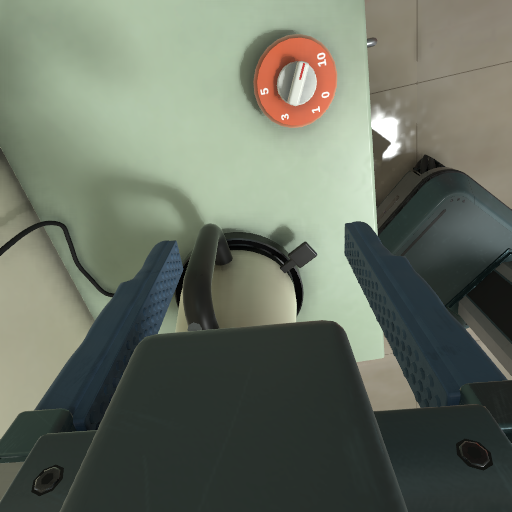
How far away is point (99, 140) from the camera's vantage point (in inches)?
15.93

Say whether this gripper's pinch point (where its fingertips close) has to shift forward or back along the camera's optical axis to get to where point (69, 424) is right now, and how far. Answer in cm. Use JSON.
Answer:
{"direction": "back", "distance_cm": 9.1}

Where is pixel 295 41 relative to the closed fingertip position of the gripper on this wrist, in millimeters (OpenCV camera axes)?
(36, -204, 164)

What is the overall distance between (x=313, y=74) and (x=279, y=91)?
0.04 meters

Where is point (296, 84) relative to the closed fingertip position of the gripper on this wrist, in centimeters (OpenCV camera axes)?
(3.6, -16.0, 16.0)

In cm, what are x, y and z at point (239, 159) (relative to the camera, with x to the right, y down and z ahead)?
(-2.0, -11.7, 41.4)

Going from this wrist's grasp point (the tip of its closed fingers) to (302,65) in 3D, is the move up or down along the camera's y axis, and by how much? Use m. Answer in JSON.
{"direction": "up", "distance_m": 0.174}

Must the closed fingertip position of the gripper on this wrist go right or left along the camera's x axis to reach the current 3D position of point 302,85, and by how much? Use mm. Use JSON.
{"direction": "right", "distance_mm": 42}

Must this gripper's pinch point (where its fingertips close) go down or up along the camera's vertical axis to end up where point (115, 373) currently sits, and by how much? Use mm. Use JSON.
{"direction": "down", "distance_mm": 37}

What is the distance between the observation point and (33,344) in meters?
0.41

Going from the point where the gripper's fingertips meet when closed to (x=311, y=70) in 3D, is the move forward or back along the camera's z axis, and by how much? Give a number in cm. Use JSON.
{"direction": "forward", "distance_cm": 16.8}

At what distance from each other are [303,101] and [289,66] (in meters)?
0.04

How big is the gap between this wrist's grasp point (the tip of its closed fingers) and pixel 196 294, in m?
0.12

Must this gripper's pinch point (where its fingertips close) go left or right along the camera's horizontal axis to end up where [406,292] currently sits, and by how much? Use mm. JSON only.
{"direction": "right", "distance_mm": 44}

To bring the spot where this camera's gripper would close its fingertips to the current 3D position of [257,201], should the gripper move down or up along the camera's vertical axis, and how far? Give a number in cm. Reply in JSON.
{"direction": "up", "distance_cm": 6.6}

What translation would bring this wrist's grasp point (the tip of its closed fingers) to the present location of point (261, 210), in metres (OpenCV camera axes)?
(0.005, -0.055, 0.276)

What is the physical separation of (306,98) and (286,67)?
0.115ft

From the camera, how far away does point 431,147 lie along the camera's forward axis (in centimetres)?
123.7

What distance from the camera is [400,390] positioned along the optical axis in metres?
1.81

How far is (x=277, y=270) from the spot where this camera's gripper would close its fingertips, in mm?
262
